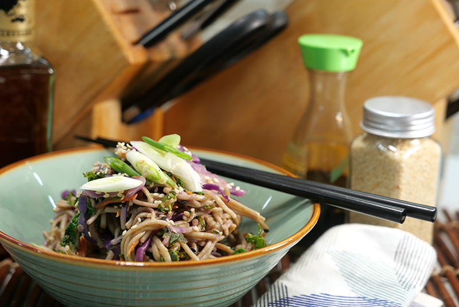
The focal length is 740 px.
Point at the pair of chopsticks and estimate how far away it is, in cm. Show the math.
Position in the image: (316, 191)
Edge pixels: (76, 136), (434, 219)
Apparent size = √((434 - 76)² + (219 - 136)²) = 367 px
Real size ≈ 21.9 cm
Depth = focal length × real size / apparent size = 740 × 21.9 / 367 = 44.2 cm
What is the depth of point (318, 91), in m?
0.565
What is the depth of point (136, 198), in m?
0.415
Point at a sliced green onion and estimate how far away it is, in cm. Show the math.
Position in the image: (171, 165)
Edge pixels: (131, 141), (202, 187)
Apparent size = √((202 - 131)² + (187 - 141)²) = 85 px
Real size ≈ 4.8 cm
Depth = focal length × real size / apparent size = 740 × 4.8 / 85 = 41.8 cm
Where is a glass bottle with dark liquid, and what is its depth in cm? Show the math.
Position in the image: (325, 121)
Edge pixels: (309, 245), (330, 34)
Apparent size = √((330 - 309)² + (245 - 34)²) = 212 px
Real size ≈ 15.9 cm
Depth = focal length × real size / apparent size = 740 × 15.9 / 212 = 55.5 cm
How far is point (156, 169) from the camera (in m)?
0.417
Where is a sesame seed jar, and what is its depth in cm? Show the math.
Position in the image: (397, 158)
Edge pixels: (391, 97), (403, 229)
Apparent size = √((403 - 391)² + (229 - 97)²) = 133 px
Real size ≈ 9.0 cm
Depth = focal length × real size / apparent size = 740 × 9.0 / 133 = 50.1 cm
